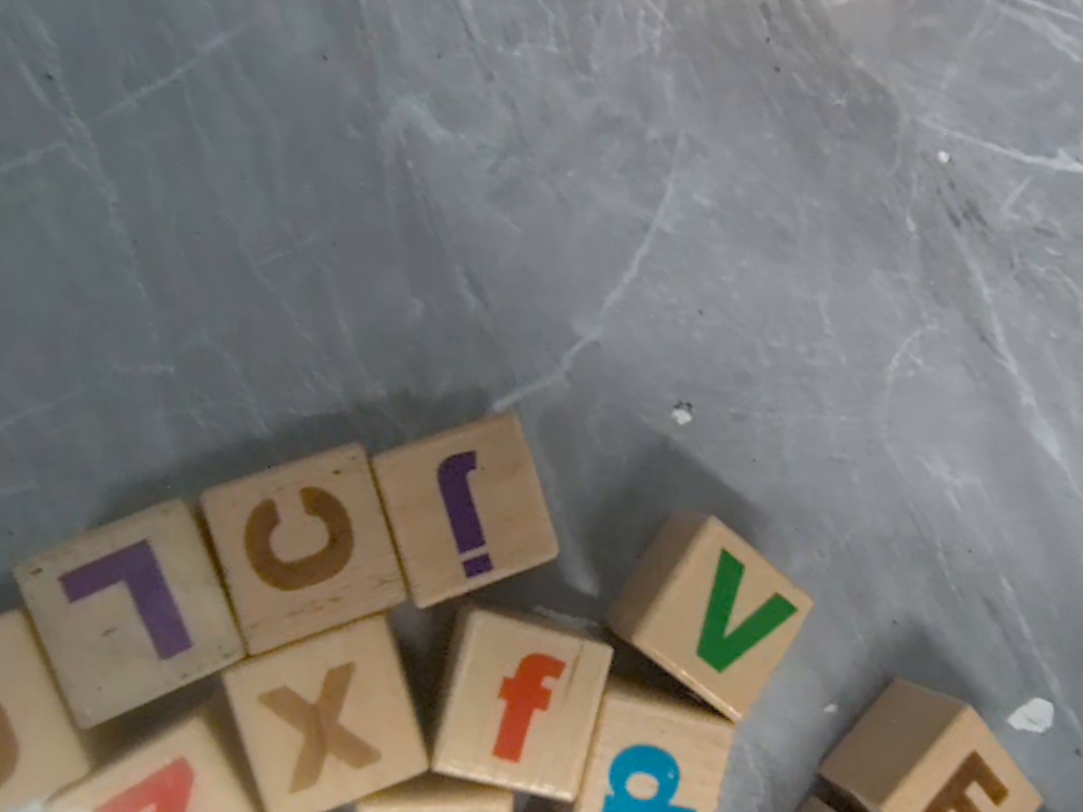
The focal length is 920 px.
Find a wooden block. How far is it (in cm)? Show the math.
Position in the image: (715, 613)
Edge pixels: (666, 670), (757, 552)
Size in the image = √((757 - 666)² + (670 - 552)²) = 149 px
Physical size ≈ 2.9 cm
Depth = focal length · physical size / size in the image = 920 · 2.9 / 149 = 17.9 cm
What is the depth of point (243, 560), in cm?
16.4
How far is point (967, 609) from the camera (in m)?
0.234
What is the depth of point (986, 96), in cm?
23.7
